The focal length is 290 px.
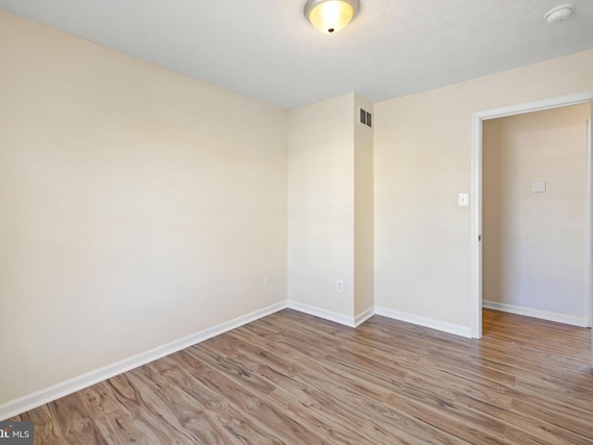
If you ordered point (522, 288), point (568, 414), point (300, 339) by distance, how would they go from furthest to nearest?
point (522, 288) → point (300, 339) → point (568, 414)

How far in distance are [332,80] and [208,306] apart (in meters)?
2.40

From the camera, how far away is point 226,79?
105 inches

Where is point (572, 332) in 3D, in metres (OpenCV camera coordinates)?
(2.61, 1.04, 2.78)

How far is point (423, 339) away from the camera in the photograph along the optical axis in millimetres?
2722

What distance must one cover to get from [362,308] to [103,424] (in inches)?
92.3

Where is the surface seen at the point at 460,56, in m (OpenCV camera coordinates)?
(1.25, -1.27, 2.25)

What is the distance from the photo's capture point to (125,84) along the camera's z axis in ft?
7.18

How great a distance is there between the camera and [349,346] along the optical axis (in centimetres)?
260

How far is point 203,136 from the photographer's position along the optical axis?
2.70 m

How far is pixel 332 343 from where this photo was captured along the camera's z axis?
267 cm

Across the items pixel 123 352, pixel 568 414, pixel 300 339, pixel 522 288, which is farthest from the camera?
pixel 522 288

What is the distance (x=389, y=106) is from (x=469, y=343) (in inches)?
96.8

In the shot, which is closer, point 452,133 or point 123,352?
point 123,352

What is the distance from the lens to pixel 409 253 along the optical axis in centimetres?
310

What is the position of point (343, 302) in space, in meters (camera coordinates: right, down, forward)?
(0.50, 0.85, 3.10)

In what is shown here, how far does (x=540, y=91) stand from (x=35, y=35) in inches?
143

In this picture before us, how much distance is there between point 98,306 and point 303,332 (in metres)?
1.76

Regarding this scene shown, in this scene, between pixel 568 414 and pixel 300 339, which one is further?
pixel 300 339

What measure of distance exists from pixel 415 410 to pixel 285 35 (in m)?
2.53

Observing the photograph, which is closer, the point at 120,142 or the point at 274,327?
the point at 120,142

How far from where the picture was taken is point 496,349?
8.20ft

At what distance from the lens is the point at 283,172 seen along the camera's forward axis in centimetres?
352
